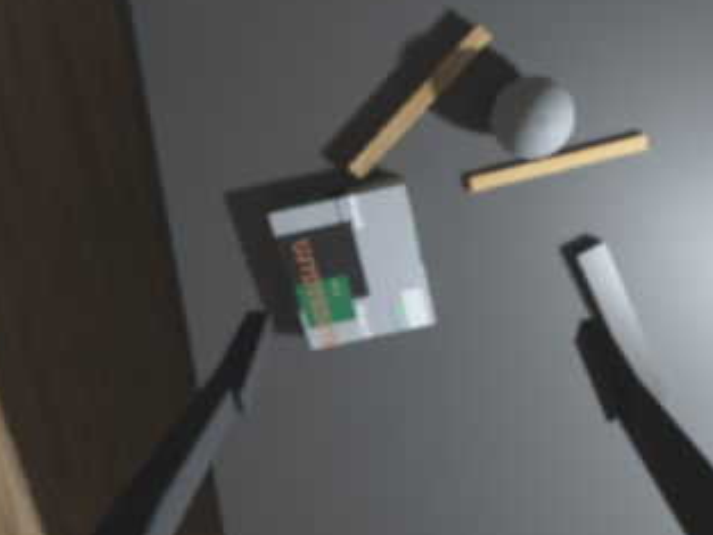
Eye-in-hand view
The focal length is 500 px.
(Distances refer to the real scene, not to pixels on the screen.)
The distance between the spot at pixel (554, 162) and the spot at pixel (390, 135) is 13.0 cm.
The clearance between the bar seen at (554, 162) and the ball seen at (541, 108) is 1.6 cm.
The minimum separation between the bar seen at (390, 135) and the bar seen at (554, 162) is 6.3 cm.
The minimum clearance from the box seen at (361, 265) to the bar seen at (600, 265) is 12.6 cm.
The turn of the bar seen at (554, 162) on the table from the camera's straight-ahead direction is 73°.
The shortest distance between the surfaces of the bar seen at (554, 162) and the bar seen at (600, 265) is 6.7 cm.
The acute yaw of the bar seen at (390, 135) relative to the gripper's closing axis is 48°.
